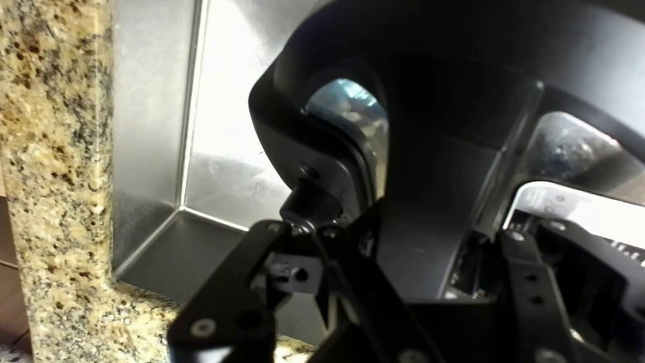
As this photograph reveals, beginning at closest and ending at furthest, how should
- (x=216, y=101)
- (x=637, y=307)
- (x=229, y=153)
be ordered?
(x=637, y=307), (x=216, y=101), (x=229, y=153)

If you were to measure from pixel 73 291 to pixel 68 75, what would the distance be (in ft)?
0.742

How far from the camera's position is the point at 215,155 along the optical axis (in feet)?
1.535

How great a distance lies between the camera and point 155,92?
1.186ft

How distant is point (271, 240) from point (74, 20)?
0.237 metres

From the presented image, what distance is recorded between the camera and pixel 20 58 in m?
0.276

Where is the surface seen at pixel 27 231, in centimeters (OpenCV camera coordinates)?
(-27.4, 4.6, 35.7)

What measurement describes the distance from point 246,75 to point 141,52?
12.3cm

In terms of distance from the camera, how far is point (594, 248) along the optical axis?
118mm

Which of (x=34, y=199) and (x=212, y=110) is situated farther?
(x=212, y=110)

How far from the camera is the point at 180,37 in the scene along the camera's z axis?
1.228ft

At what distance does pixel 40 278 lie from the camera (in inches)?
15.13

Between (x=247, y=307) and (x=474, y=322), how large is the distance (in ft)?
0.177

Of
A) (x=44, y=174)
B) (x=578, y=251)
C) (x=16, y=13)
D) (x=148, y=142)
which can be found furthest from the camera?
(x=148, y=142)

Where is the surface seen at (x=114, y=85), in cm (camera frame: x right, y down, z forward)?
(-15.7, -7.2, 29.1)

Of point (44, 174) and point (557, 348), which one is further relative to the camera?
point (44, 174)

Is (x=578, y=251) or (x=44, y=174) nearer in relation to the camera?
(x=578, y=251)

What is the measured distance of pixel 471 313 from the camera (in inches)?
3.71

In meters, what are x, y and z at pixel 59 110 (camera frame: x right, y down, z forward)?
(-0.199, -0.054, 0.291)

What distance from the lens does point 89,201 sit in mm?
327

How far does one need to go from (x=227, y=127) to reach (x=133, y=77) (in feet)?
0.466

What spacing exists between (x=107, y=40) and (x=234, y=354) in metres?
0.264

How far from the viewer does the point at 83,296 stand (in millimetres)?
386
